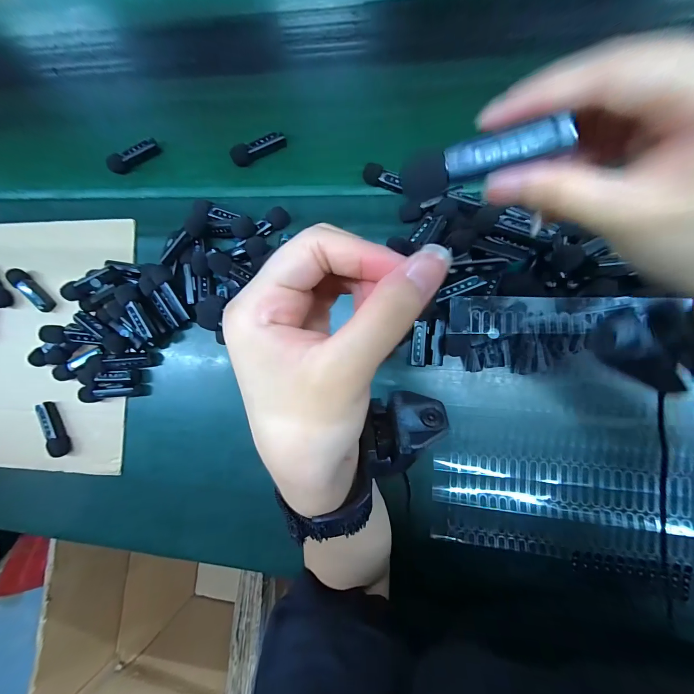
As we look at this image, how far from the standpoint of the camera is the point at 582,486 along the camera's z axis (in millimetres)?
298

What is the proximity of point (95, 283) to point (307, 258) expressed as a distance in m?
0.355

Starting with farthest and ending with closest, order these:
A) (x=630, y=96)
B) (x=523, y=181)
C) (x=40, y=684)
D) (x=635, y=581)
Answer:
(x=40, y=684) > (x=635, y=581) > (x=523, y=181) > (x=630, y=96)

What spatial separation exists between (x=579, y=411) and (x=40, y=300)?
1.941ft

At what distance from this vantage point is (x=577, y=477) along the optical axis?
0.980 ft

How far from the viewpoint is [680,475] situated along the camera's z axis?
286 mm

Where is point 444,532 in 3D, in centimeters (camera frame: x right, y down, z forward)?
(9.3, 17.8, 30.7)

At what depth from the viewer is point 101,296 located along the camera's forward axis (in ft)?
1.176

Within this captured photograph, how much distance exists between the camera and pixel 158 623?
71.0cm

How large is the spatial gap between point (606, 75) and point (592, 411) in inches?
10.95

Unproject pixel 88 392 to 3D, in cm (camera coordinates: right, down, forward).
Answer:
(-29.0, 5.1, 36.0)

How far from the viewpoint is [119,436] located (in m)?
0.366

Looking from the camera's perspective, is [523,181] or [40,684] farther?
[40,684]

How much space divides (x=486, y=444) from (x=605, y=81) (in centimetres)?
28.0

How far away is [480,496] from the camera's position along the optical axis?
1.005 ft

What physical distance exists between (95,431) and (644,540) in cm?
56.6

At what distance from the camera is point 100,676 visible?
563mm

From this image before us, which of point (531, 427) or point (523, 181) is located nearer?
point (523, 181)

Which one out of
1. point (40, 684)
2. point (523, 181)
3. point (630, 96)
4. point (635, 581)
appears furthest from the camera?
point (40, 684)

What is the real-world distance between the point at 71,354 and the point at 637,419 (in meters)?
0.580

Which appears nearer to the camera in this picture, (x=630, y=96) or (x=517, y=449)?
(x=630, y=96)

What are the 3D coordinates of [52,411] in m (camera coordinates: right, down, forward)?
(-0.343, 0.075, 0.374)

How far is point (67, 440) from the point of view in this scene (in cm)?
37.3
